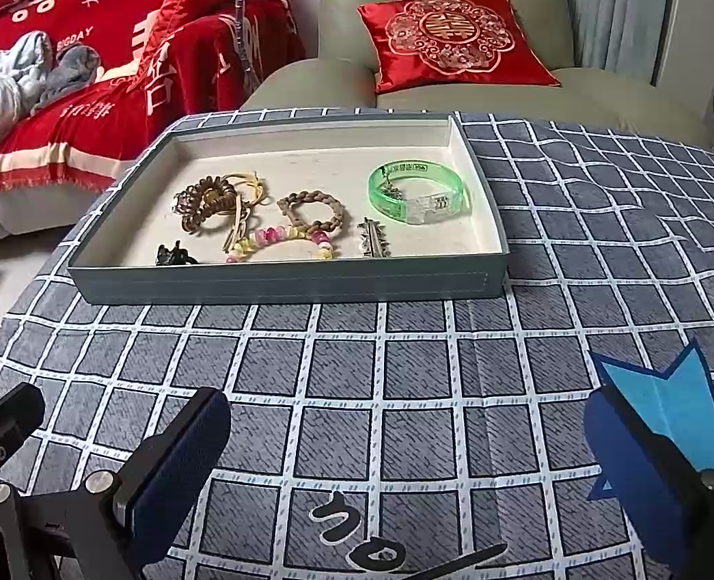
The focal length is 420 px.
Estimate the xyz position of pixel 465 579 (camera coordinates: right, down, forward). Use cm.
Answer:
(4.0, 12.0, 13.8)

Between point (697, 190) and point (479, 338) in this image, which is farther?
point (697, 190)

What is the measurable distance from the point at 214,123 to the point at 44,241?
127.1cm

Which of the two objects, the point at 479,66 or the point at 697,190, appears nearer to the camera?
the point at 697,190

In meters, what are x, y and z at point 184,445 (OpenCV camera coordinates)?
(-0.038, 0.033, 0.081)

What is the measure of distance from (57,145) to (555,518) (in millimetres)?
1255

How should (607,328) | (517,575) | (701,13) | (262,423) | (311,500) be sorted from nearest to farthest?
(517,575), (311,500), (262,423), (607,328), (701,13)

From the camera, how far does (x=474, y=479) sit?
0.171m

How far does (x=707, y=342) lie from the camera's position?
0.668 feet

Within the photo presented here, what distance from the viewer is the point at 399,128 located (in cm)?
38.3

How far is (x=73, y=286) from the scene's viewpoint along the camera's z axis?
11.16 inches

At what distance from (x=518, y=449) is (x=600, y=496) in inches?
1.89

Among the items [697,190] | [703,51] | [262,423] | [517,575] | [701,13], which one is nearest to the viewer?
[517,575]

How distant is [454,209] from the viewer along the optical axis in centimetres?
30.5

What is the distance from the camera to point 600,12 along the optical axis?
35.85 inches

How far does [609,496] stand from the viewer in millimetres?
153

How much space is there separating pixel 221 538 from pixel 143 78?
1138 millimetres

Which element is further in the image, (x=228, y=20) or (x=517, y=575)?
(x=228, y=20)

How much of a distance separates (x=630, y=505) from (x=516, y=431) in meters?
0.122

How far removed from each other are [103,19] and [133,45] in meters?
0.216

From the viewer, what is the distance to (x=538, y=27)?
3.257 feet

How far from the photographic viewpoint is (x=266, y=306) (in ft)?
0.842

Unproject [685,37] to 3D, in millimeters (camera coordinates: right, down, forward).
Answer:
(938, -739, 774)
